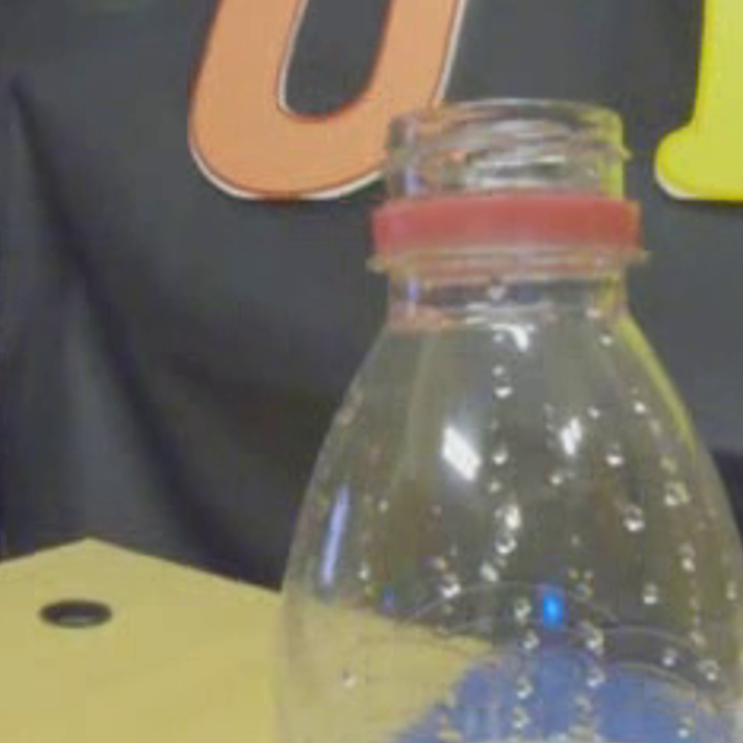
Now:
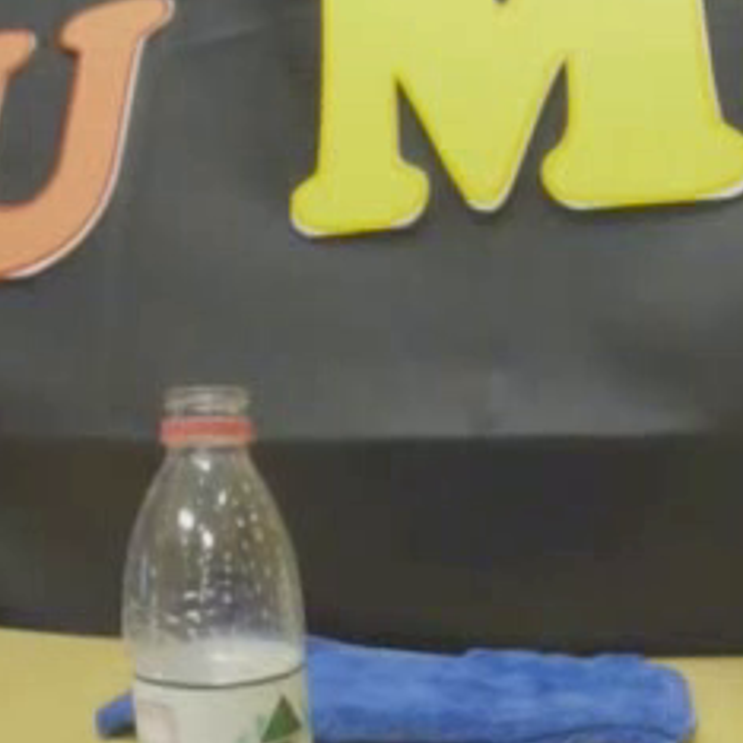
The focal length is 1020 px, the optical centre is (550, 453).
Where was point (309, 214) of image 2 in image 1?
[678, 171]
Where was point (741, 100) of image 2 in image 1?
out of view
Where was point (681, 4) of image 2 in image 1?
out of view
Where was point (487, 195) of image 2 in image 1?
out of view
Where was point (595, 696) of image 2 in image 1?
out of view
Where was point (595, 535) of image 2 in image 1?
out of view
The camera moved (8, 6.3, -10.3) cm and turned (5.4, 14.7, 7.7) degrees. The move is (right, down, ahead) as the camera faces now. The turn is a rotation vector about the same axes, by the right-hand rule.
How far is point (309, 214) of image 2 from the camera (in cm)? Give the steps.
Same point in image 1: (678, 171)
Lens distortion: too large to triangulate
Depth by eye ≈ 71.1 cm
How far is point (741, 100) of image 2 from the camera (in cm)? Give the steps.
Same point in image 1: out of view, so can't triangulate
Depth by eye ≈ 61.6 cm
